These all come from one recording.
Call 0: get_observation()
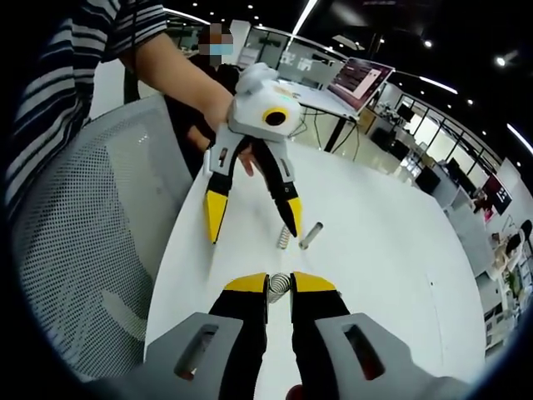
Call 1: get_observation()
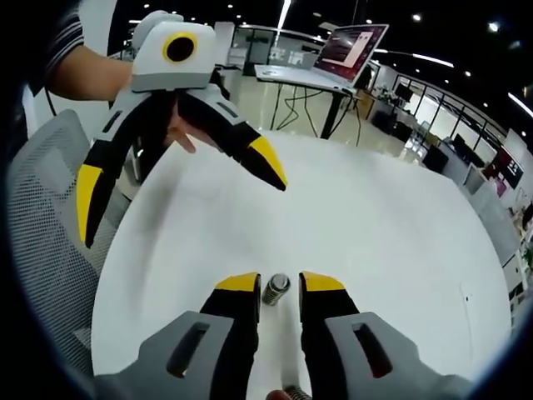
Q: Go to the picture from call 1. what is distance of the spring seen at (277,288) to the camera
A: about 11.6 centimetres
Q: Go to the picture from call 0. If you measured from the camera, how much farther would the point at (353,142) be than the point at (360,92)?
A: about 284.7 centimetres
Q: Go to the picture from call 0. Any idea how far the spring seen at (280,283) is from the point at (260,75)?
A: about 19.3 centimetres
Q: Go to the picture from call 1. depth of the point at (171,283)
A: about 14.0 centimetres
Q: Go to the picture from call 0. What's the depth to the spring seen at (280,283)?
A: about 11.6 centimetres
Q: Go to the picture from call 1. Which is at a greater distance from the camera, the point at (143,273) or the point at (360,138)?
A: the point at (360,138)
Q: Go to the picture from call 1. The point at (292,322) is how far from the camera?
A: about 13.5 centimetres
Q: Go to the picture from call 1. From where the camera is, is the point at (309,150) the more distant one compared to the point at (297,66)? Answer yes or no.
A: no
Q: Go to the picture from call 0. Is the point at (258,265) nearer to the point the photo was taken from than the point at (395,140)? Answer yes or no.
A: yes
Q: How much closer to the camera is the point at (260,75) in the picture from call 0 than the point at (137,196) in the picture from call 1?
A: 5.3 centimetres
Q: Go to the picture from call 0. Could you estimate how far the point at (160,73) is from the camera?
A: about 17.8 centimetres
